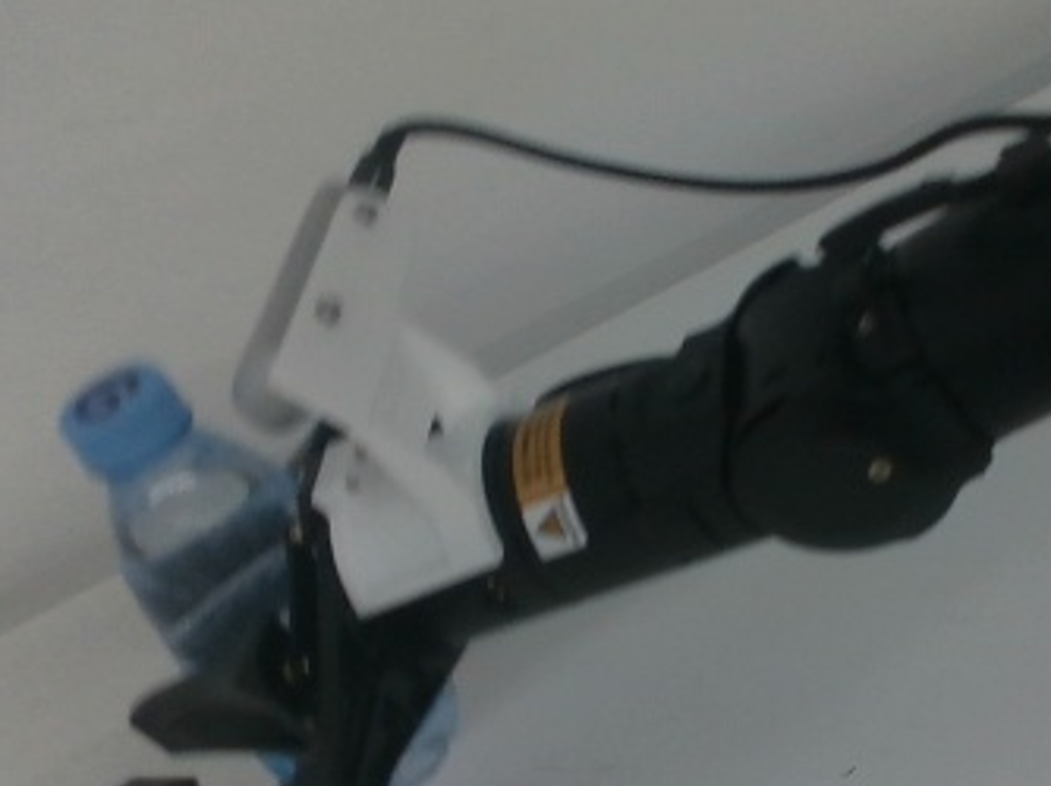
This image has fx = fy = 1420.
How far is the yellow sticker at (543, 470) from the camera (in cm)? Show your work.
True span ~ 4.1 cm
Opposite edges: (535, 410), (557, 559)
Apparent span = sqrt((557 - 535)**2 + (559 - 410)**2) = 151 px
Depth = focal length * true span / apparent span = 1420 * 4.1 / 151 = 38.6 cm
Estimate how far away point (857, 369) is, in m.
0.326
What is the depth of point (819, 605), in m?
0.569
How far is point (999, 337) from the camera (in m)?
0.311
